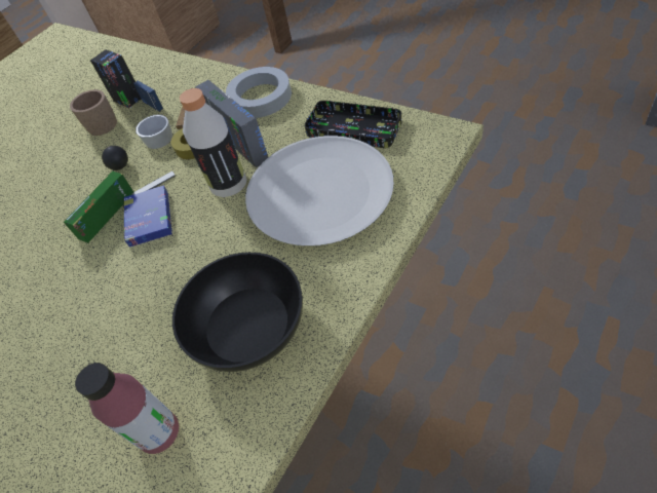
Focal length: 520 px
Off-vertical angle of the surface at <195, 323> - 40 degrees
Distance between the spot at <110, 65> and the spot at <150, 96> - 8 cm
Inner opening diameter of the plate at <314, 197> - 20 cm
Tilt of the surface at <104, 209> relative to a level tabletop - 90 degrees
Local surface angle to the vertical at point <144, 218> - 90 degrees
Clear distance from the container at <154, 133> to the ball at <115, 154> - 3 cm
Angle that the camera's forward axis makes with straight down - 38 degrees
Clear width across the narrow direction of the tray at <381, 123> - 7 cm
